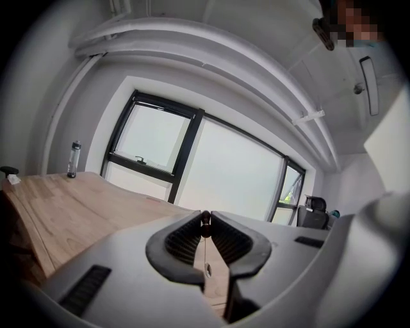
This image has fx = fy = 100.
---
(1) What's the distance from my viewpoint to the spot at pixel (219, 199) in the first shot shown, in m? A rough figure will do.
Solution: 1.2
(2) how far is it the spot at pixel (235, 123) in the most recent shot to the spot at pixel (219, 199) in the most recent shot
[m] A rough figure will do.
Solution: 1.0
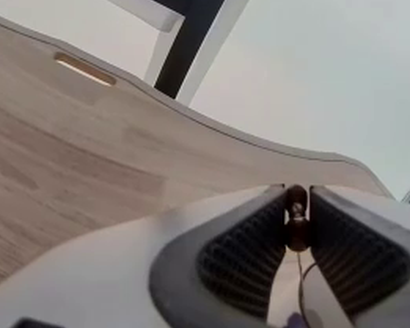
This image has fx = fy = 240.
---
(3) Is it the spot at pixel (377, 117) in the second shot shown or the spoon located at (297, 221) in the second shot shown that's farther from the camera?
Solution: spot at pixel (377, 117) in the second shot shown
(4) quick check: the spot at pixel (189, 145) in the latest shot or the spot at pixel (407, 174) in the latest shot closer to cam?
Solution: spot at pixel (189, 145) in the latest shot
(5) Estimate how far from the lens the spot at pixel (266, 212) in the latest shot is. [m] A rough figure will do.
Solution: 0.1
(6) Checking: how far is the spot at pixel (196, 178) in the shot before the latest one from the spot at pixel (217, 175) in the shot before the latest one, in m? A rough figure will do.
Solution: 0.3
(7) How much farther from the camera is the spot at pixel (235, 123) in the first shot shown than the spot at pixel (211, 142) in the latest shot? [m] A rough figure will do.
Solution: 0.8
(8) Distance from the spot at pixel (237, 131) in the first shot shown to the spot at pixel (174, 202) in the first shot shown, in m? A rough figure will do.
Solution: 1.2
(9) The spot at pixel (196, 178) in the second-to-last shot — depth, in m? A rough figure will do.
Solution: 1.2
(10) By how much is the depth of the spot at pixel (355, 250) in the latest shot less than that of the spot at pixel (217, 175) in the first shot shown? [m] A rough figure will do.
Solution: 1.2
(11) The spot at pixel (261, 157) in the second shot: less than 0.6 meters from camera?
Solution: Yes.
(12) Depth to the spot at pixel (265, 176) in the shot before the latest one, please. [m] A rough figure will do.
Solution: 1.4
